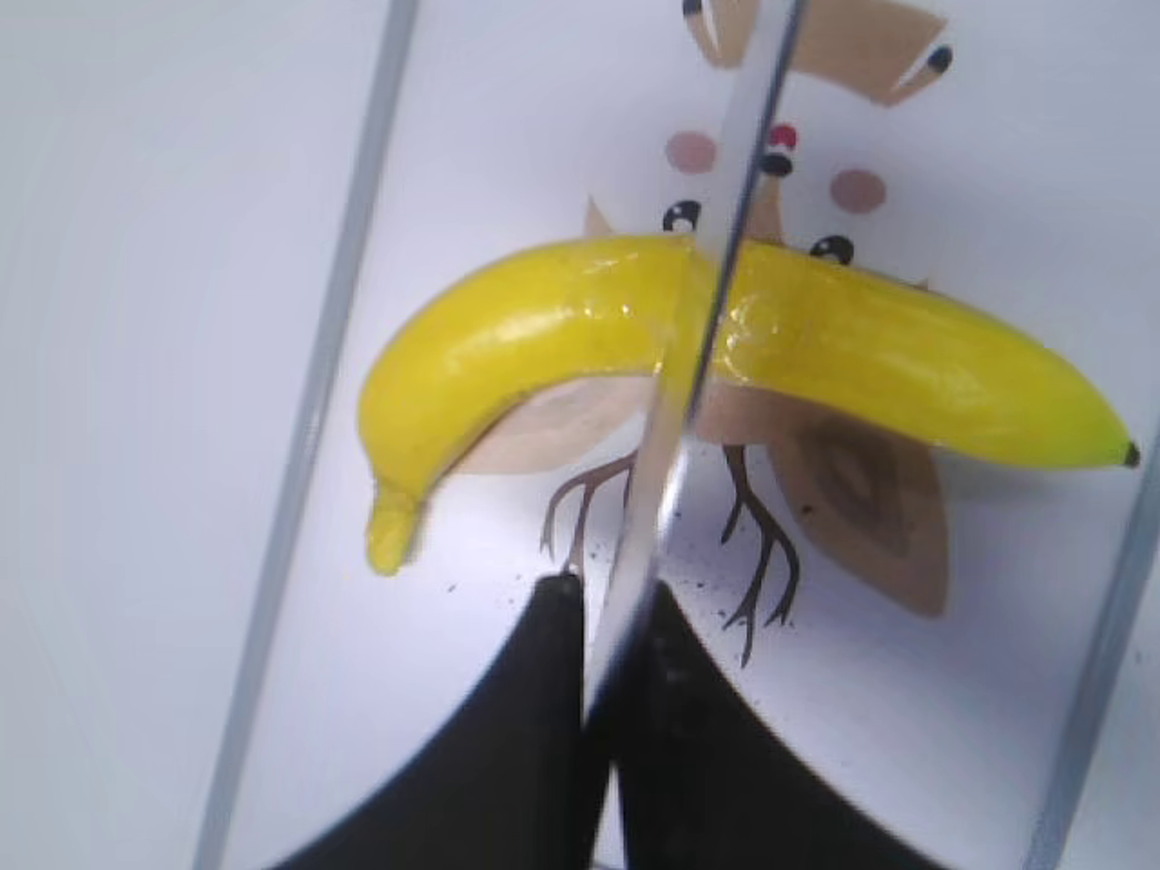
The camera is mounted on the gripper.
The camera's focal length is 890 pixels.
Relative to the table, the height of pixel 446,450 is 2.6 centimeters.
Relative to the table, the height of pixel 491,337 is 3.6 centimeters.
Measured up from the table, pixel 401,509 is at 1.8 centimeters.
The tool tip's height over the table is 12.3 centimeters.
